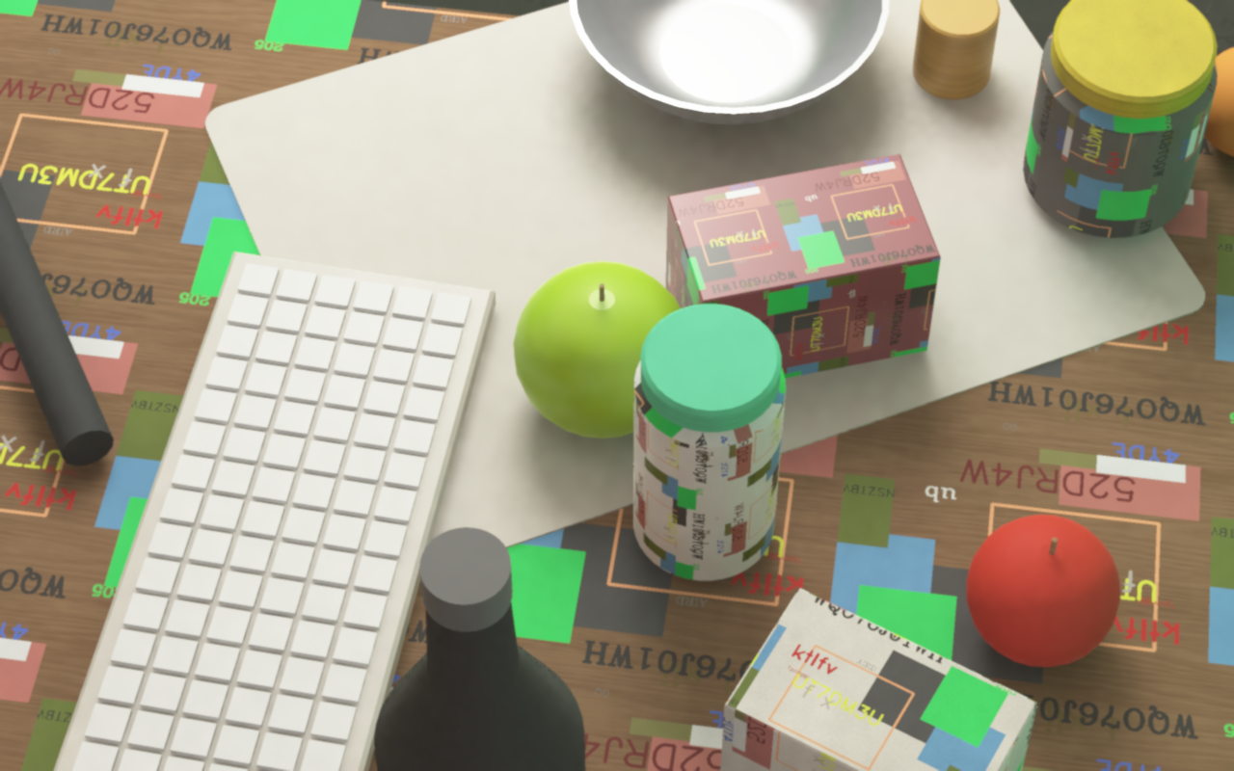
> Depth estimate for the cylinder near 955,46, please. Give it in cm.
141 cm
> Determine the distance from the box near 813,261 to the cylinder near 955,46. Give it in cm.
18 cm
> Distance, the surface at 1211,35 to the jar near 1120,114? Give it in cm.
6 cm
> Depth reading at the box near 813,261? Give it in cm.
128 cm
